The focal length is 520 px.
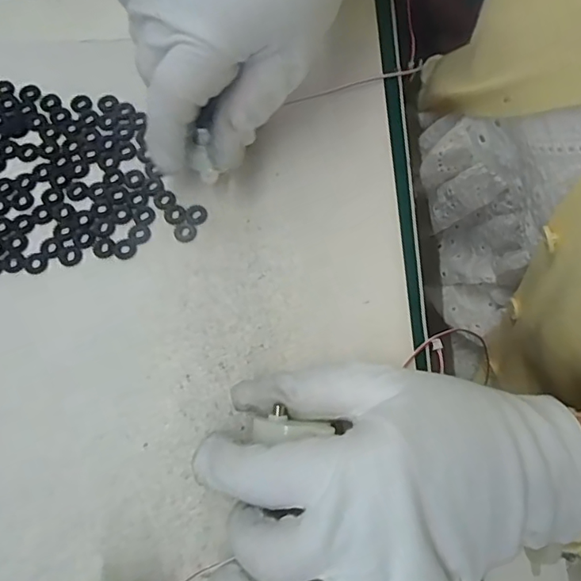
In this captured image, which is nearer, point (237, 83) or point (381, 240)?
point (237, 83)

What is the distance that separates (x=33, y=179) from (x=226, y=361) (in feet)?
0.455

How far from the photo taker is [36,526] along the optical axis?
23.5 cm

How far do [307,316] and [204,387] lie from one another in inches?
2.25

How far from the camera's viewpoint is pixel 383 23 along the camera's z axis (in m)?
0.306

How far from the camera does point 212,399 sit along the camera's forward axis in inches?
9.62

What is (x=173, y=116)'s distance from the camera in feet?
0.773

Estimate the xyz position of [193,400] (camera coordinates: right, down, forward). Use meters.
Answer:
(-0.042, 0.050, 0.244)

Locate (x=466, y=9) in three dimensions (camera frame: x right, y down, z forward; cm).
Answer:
(36.1, -57.3, 102.9)

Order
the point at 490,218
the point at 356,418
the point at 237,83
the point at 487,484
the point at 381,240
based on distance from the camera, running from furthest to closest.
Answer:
the point at 490,218 → the point at 381,240 → the point at 237,83 → the point at 356,418 → the point at 487,484

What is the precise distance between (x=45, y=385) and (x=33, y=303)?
0.134 ft

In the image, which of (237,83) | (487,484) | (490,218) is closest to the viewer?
(487,484)

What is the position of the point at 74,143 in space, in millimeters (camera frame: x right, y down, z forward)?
(-110, -76, 291)

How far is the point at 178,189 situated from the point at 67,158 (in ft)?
0.199

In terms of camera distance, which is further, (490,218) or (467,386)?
(490,218)

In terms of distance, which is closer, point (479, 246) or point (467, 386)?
point (467, 386)

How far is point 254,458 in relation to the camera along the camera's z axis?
0.195m

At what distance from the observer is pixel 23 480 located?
0.240 metres

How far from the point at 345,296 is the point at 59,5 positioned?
24.1 cm

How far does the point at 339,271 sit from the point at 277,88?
0.089 m

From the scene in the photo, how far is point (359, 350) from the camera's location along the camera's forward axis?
243mm

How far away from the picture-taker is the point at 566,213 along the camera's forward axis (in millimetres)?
211

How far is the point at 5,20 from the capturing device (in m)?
0.325
